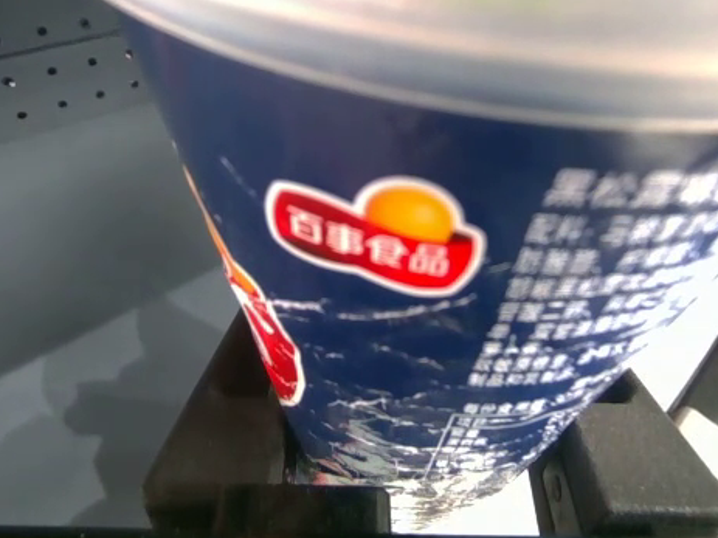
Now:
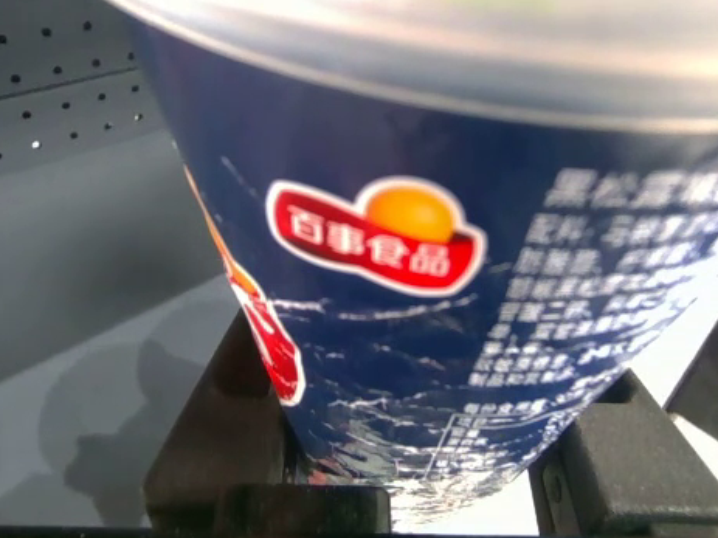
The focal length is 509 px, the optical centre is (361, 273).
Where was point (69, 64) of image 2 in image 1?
[54, 24]
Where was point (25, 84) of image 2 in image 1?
[5, 47]
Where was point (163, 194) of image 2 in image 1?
[159, 171]
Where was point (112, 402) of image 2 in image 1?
[106, 404]
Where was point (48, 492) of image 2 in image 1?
[38, 505]
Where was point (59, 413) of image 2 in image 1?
[49, 417]
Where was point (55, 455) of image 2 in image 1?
[44, 464]
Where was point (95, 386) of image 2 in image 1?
[87, 387]
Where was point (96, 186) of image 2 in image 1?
[87, 162]
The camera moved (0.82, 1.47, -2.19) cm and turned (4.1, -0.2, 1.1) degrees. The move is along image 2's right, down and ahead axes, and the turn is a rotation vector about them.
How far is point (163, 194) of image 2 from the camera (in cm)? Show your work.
Match in image 1: (159, 171)
Lens distortion: small
Without the rotation = (159, 171) rotated by (-4.1, 0.2, -1.1) degrees = (162, 212)
Parallax in y = 212 - 194 = 18 px
Pixels from centre = 212 - 273 = -61 px
Depth = (focal length * move down - pixels from centre * move ahead) / parallax = (509 * 1.47 - (-61) * (-2.19)) / 18 = (748.23 - 133.59) / 18 = 614.64 / 18 = 34.1 cm
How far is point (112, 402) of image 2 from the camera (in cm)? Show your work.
Match in image 1: (106, 404)
Lens distortion: small
Without the rotation = (106, 404) rotated by (-4.1, 0.2, -1.1) degrees = (106, 448)
Parallax in y = 448 - 402 = 46 px
Pixels from centre = 448 - 273 = 175 px
Depth = (focal length * move down - pixels from centre * move ahead) / parallax = (509 * 1.47 - 175 * (-2.19)) / 46 = (748.23 - (-383.25)) / 46 = 1131.48 / 46 = 24.6 cm
